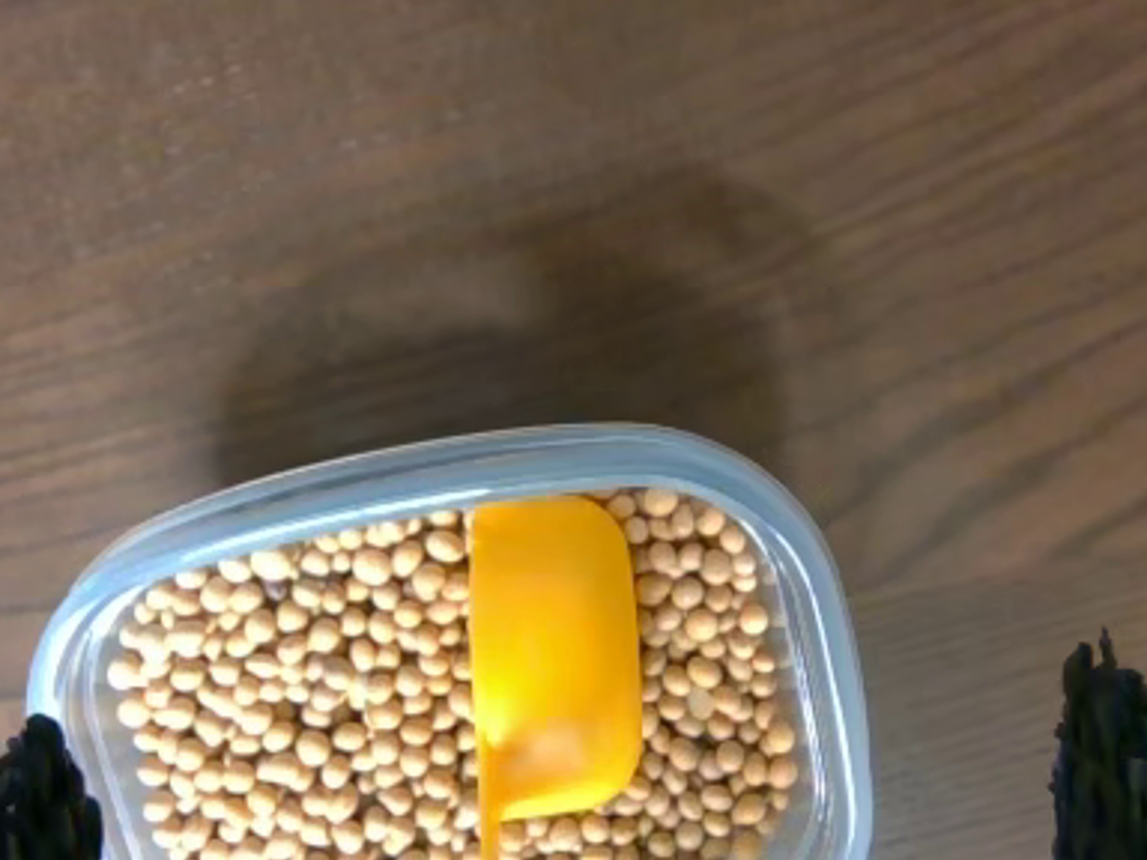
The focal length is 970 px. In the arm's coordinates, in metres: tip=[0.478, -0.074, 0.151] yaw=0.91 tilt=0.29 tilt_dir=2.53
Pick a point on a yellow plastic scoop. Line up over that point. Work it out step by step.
Yellow plastic scoop: at (551, 577)
Spot straight below the gripper: (548, 553)
Offset right in the picture ≈ 0.000 m
Offset up in the picture ≈ -0.005 m
Picture right, in the arm's axes = (cos(yaw), sin(yaw)) = (cos(0.91), sin(0.91)) = (0.614, 0.790)
Picture up, in the arm's axes = (-sin(yaw), cos(yaw)) = (-0.790, 0.614)
Move = offset right × picture right + offset up × picture up = 0.000 × (0.614, 0.790) + (-0.005) × (-0.790, 0.614) = (0.004, -0.003) m
New position = tip + move = (0.478, -0.074) + (0.004, -0.003) = (0.482, -0.077) m
Distance to move = √(0.004² + (-0.003)²) = 0.005 m
Lined up before the move (within 0.02 m)? 0.005 < 0.02, so yes
